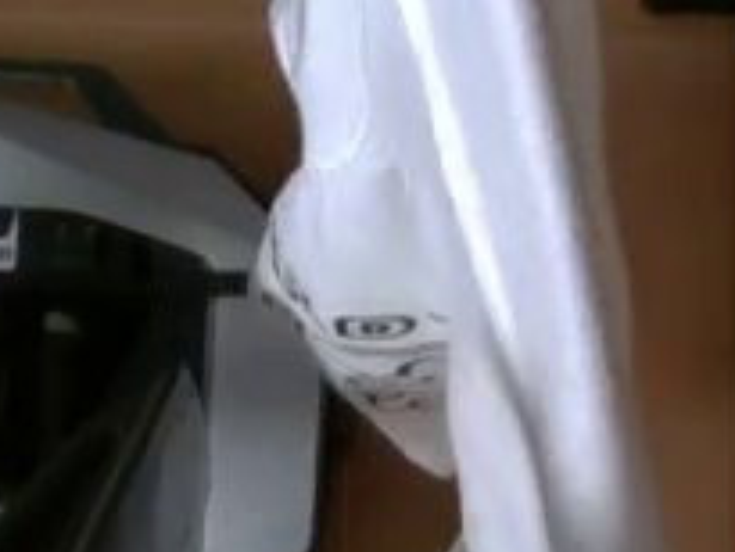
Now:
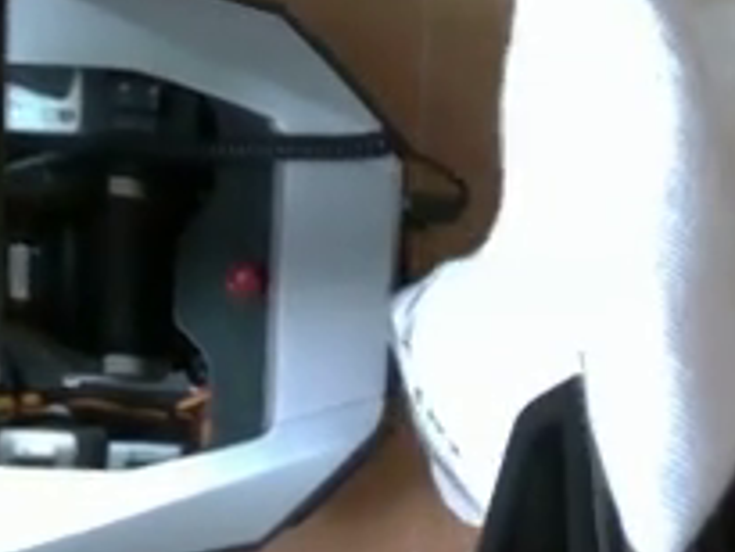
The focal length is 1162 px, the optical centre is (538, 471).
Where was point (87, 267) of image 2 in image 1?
[20, 399]
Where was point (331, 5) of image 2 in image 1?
[267, 150]
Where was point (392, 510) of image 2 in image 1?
out of view
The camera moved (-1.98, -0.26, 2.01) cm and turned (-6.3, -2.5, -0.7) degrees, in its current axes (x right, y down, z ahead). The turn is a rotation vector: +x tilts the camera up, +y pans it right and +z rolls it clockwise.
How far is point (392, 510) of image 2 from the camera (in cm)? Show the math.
Match in image 1: out of view, so can't triangulate
Estimated depth: about 116.9 cm
